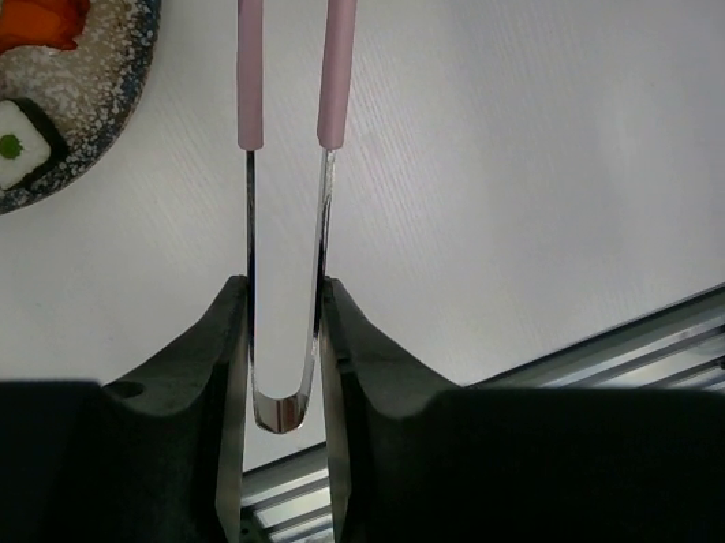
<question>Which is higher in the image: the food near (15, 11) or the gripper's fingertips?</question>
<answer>the food near (15, 11)</answer>
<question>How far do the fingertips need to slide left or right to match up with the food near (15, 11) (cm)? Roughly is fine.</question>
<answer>left by 14</answer>
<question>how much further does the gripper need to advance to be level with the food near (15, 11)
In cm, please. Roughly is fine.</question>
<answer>18</answer>
